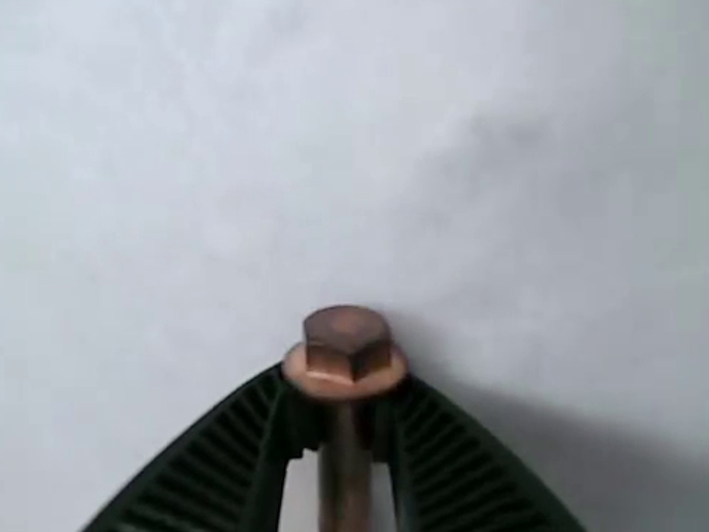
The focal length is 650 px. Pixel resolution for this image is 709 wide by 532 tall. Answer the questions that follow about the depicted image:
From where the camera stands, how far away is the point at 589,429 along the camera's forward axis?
11.8cm

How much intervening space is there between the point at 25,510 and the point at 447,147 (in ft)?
0.505

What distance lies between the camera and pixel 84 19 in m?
0.130

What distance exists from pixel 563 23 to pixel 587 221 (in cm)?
3.1

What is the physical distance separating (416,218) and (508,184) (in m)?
0.017

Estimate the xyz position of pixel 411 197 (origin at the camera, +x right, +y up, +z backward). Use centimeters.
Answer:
(1.0, 1.2, -11.7)

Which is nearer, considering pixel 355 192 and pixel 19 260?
pixel 355 192

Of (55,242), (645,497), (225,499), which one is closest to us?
(225,499)

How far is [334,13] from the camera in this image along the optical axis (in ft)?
0.370

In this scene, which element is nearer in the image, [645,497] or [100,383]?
[645,497]

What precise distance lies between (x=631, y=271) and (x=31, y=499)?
16.4cm

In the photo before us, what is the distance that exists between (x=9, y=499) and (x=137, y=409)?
0.060 meters

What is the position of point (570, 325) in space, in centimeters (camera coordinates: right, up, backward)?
(3.8, -1.0, -11.4)

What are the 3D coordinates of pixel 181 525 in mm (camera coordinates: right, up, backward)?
(-23, -35, -89)

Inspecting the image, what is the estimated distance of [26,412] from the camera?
0.556 ft

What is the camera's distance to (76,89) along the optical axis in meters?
0.135

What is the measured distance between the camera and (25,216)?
149 mm

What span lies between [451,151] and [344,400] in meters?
0.047

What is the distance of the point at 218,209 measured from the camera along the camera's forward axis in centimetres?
13.2

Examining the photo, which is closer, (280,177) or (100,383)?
(280,177)

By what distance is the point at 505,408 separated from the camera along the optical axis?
0.403 ft

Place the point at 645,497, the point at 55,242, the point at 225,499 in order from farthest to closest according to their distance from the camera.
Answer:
the point at 55,242 > the point at 645,497 > the point at 225,499

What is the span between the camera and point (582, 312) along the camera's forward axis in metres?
0.113
